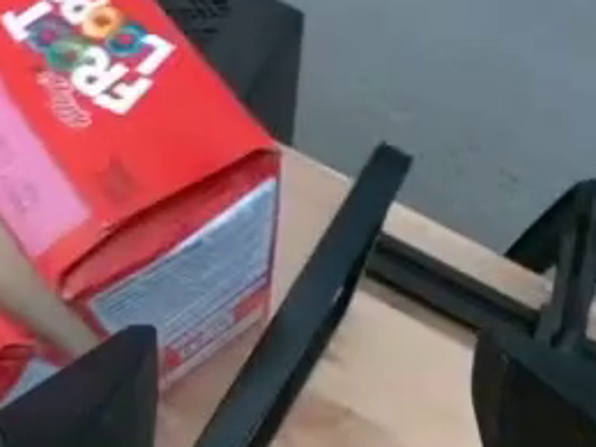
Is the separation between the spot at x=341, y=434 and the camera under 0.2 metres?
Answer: no
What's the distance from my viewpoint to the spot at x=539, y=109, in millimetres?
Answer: Roughly 1377 millimetres.
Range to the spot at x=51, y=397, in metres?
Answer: It's 0.077 metres away.
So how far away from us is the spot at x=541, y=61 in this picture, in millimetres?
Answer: The camera is 1417 millimetres from the spot at x=541, y=61.
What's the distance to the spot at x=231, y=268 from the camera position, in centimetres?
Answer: Estimated at 14.7 centimetres.
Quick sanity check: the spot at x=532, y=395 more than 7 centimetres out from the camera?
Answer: yes
